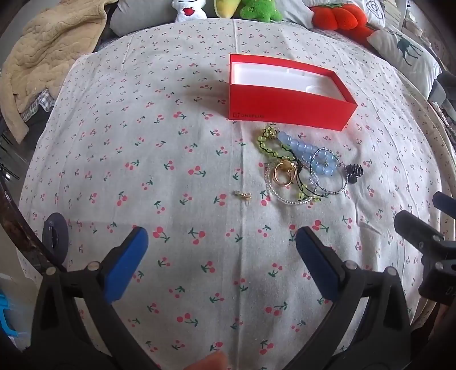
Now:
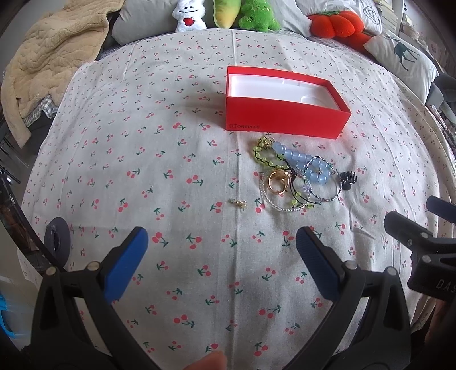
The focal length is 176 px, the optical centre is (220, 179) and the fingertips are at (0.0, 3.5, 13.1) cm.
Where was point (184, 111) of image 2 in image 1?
[185, 99]
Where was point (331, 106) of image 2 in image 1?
[336, 96]
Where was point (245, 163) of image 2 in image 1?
[249, 153]
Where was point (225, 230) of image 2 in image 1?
[229, 223]
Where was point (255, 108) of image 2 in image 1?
[260, 96]
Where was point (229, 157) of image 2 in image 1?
[233, 146]
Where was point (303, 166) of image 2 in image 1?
[309, 158]
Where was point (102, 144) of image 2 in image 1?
[100, 135]
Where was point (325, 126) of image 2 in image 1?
[330, 117]
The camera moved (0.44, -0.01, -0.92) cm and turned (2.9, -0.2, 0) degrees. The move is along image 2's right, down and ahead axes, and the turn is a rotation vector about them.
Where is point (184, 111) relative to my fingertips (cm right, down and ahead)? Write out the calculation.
In image 1: (185, 99)
Lens distortion: small
Without the rotation = (185, 99) rotated by (-2.9, 0.2, 0) degrees = (186, 110)
Disparity in x = 186 − 184 = 2 px, too small to triangulate
Depth by eye ≈ 25.1 cm
Right of the camera ≈ -5.5 cm
Down from the camera ≈ -10.5 cm
Offset = (right, down, depth) − fingertips = (-5.5, -10.5, 25.1) − (0.0, 3.5, 13.1) = (-5.5, -14.0, 12.0) cm
Between the fingers? no
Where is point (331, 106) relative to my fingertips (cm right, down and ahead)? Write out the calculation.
In image 1: (336, 96)
Lens distortion: too large to triangulate
Depth by eye ≈ 21.4 cm
Right of the camera ≈ 17.1 cm
Down from the camera ≈ -11.3 cm
Offset = (right, down, depth) − fingertips = (17.1, -11.3, 21.4) − (0.0, 3.5, 13.1) = (17.1, -14.8, 8.3) cm
Between the fingers? no
